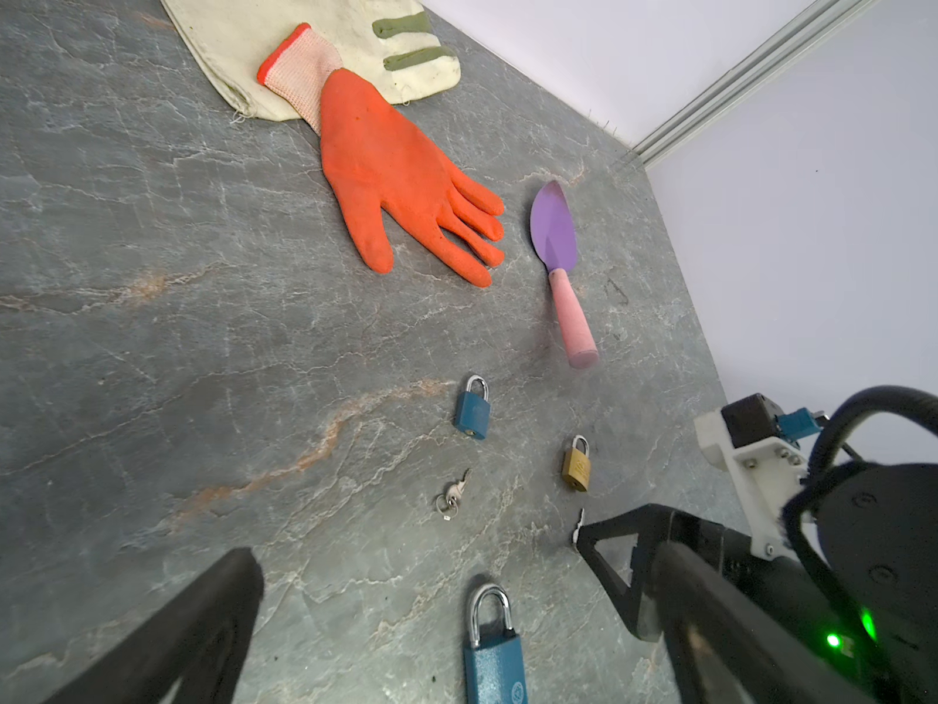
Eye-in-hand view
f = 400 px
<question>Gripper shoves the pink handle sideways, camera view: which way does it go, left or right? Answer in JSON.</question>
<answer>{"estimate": "right"}</answer>
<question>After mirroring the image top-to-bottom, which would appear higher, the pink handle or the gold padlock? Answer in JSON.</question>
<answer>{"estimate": "the gold padlock"}</answer>
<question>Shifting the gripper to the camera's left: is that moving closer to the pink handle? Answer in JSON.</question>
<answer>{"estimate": "no"}</answer>
